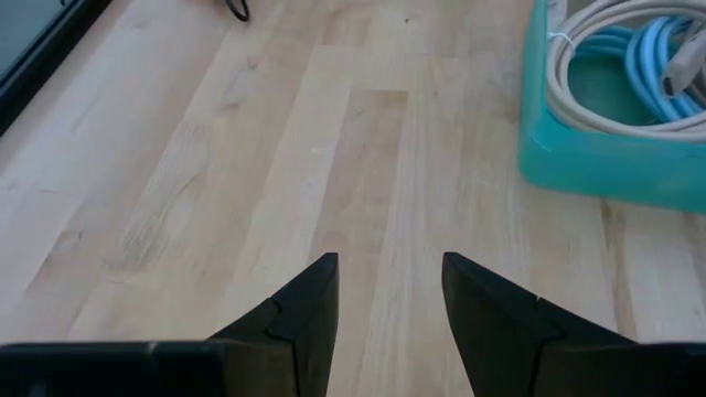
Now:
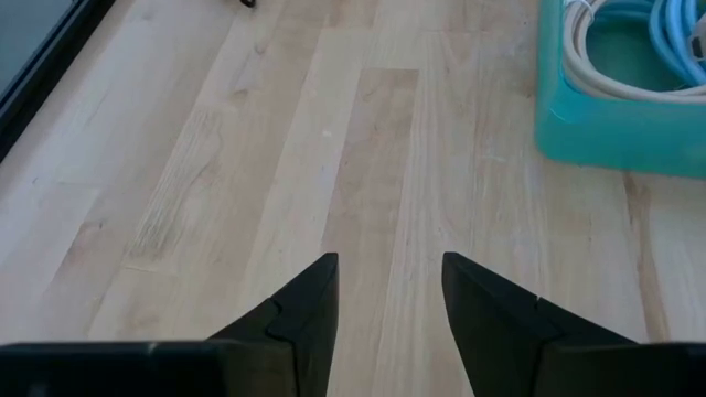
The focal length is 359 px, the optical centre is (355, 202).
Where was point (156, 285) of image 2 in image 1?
[136, 298]
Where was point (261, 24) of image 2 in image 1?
[255, 39]
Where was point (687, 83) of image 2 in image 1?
[659, 118]
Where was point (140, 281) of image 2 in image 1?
[120, 294]
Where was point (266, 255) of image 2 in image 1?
[251, 271]
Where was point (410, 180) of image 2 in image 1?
[398, 200]
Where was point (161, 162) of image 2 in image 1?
[147, 173]
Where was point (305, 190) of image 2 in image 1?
[292, 206]
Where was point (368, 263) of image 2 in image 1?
[354, 281]
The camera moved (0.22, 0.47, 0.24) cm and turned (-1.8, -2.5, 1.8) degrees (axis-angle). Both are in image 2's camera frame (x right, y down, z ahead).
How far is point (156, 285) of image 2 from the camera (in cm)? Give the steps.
Same point in image 1: (136, 298)
Lens distortion: small
Corrected for the turn = (136, 298) rotated by (1.8, 2.5, -1.8) degrees = (161, 290)
Disparity in x = 161 − 156 = 5 px, too small to triangulate
Depth by eye ≈ 23.9 cm
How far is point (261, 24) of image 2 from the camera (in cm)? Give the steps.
Same point in image 1: (255, 39)
Lens distortion: small
Corrected for the turn = (255, 39) rotated by (1.8, 2.5, -1.8) degrees = (265, 30)
Disparity in y = 30 − 24 = 6 px, too small to triangulate
Depth by eye ≈ 34.6 cm
